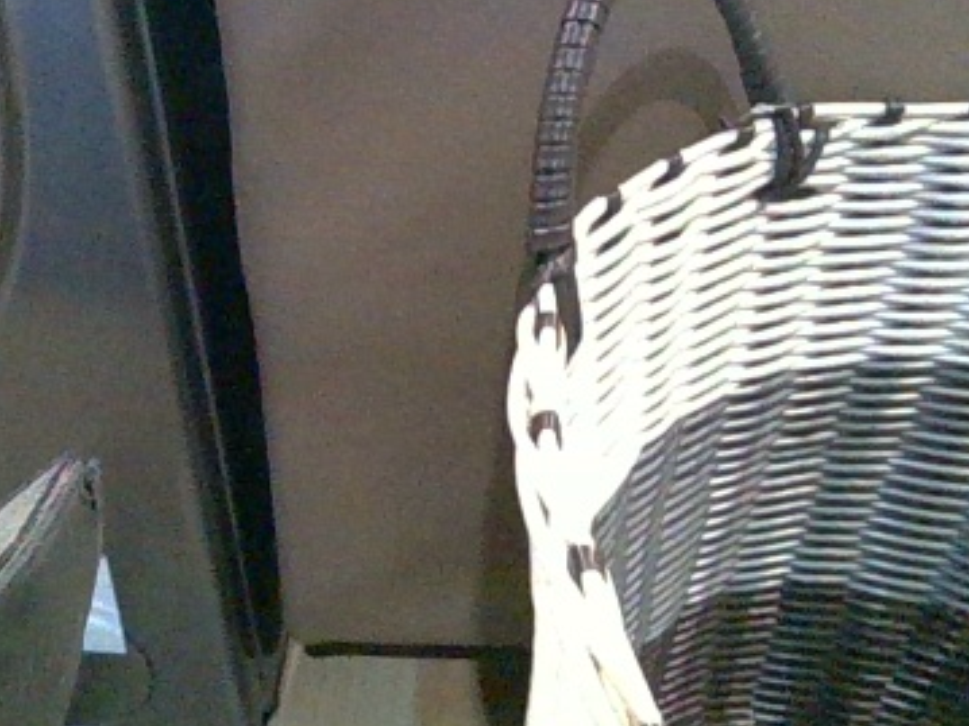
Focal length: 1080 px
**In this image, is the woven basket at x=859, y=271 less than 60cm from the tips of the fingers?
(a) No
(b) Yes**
b

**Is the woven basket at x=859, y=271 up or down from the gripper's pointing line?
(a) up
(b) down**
b

